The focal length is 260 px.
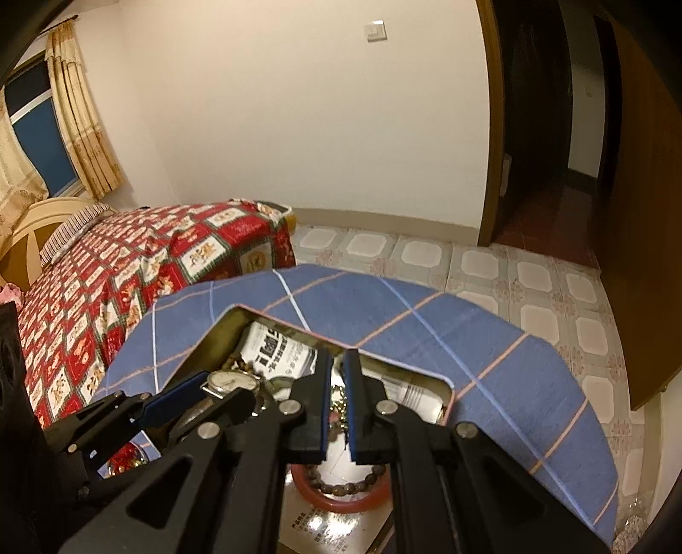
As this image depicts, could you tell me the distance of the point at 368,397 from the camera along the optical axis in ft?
0.279

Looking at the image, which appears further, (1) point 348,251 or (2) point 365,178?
(1) point 348,251

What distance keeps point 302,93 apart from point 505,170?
1327 mm

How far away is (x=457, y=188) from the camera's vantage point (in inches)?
40.78

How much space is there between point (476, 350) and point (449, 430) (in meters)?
0.145

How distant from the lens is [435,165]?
1.004 metres

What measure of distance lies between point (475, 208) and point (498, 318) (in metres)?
1.090

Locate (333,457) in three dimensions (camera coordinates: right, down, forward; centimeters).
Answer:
(0.1, 11.8, 15.9)

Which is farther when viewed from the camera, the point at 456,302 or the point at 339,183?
the point at 339,183

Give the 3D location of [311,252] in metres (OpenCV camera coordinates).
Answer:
(-0.114, -0.210, 1.397)

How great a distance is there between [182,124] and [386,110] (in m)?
1.414

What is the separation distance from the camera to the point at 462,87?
2.264ft

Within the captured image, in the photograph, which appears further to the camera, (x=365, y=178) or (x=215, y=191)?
(x=215, y=191)

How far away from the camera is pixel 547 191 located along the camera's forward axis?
1.503 metres

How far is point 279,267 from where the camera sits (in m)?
0.523

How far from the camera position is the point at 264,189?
1.525 metres

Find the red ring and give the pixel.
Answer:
(341, 496)

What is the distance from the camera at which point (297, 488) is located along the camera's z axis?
141 mm
